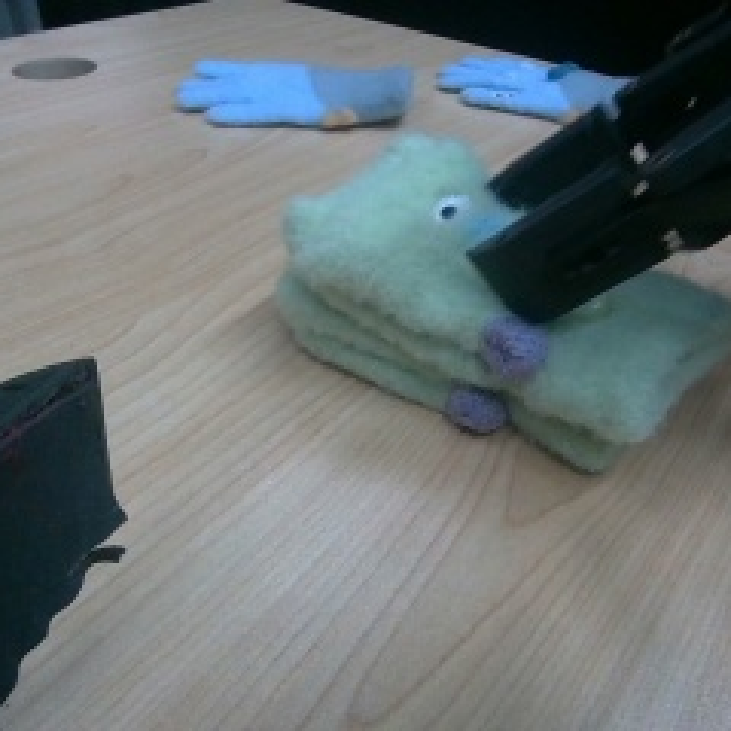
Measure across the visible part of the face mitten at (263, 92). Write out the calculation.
Physical size ≈ 12.9 cm
Endpoints: (178, 90), (409, 98)
Size in pixels = √((409 - 178)² + (98 - 90)²) = 231 px
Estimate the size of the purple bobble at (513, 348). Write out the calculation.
Physical size ≈ 1.6 cm
Endpoints: (482, 335), (543, 362)
Size in pixels = √((543 - 482)² + (362 - 335)²) = 67 px
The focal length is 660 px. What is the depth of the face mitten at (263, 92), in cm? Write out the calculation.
Distance = focal length · physical size / size in pixels = 660 · 12.9 / 231 = 36.9 cm
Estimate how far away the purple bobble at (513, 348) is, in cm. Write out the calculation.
Distance = focal length · physical size / size in pixels = 660 · 1.6 / 67 = 15.8 cm
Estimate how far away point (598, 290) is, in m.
0.151
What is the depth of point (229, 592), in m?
0.139
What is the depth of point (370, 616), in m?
0.136
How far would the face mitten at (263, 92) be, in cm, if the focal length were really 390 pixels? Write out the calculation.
Distance = focal length · physical size / size in pixels = 390 · 12.9 / 231 = 21.8 cm
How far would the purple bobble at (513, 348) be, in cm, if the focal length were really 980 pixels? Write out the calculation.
Distance = focal length · physical size / size in pixels = 980 · 1.6 / 67 = 23.4 cm
